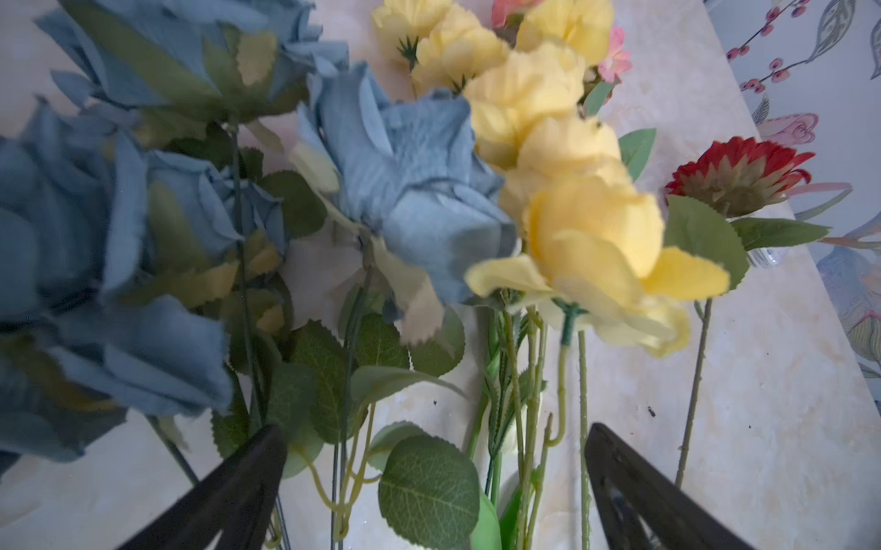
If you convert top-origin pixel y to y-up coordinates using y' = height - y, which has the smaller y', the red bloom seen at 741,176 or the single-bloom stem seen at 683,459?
the single-bloom stem
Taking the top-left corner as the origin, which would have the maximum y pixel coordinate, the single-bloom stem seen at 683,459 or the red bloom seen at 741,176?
the single-bloom stem
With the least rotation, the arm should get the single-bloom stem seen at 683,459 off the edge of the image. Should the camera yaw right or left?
left
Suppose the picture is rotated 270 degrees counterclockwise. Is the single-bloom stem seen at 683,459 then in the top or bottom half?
bottom
